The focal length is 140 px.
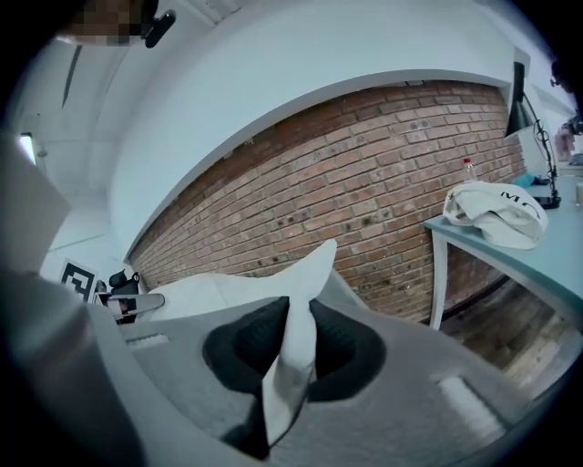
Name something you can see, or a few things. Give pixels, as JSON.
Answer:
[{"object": "cushion", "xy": [205, 294]}, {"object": "fabric", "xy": [291, 365]}]

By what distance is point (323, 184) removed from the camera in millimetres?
602

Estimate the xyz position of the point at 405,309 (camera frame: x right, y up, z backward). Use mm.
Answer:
(664, -476, -609)

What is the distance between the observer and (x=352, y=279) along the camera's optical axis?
0.659 m

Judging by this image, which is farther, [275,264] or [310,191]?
[275,264]

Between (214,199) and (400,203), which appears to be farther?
(214,199)

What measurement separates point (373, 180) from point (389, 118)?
319 millimetres

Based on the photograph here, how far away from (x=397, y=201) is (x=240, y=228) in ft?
2.696

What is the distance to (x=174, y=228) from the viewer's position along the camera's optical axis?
965 mm

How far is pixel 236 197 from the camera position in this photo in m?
0.733

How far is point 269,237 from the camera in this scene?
0.731 meters

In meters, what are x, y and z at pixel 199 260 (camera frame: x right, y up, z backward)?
(-0.745, -0.245, -0.943)

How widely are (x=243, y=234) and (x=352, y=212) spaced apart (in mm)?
599

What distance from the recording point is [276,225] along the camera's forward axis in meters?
0.705

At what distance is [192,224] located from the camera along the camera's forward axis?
0.883 m

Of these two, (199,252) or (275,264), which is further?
(199,252)

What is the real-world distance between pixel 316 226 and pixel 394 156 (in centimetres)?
49.1

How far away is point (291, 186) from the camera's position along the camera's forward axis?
25.30 inches
